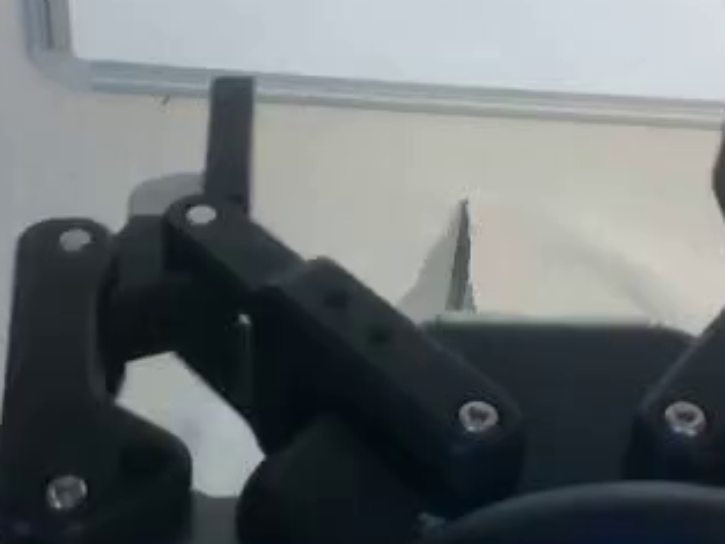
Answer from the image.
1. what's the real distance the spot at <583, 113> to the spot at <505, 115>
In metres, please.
0.036 meters
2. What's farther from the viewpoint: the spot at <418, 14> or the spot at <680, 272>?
the spot at <680, 272>
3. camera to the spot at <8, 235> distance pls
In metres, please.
0.732 meters
